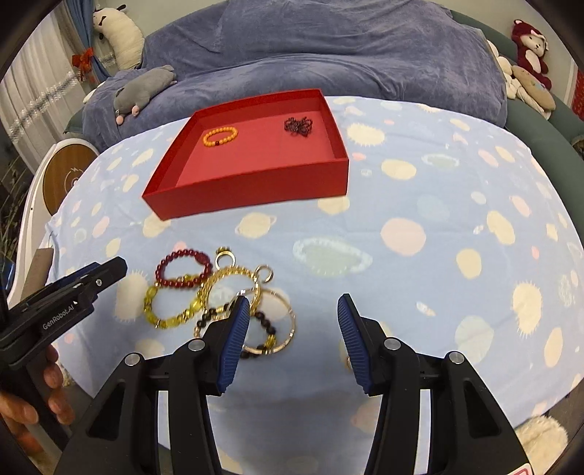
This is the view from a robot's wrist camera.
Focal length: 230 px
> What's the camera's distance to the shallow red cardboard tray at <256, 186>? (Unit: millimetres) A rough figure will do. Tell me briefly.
Somewhere near 227 millimetres.
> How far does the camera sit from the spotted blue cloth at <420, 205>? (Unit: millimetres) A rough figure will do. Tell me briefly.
225 millimetres from the camera.
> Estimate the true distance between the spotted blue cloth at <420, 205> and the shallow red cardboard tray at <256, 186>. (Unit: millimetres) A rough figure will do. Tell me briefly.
Straight line: 183 millimetres.
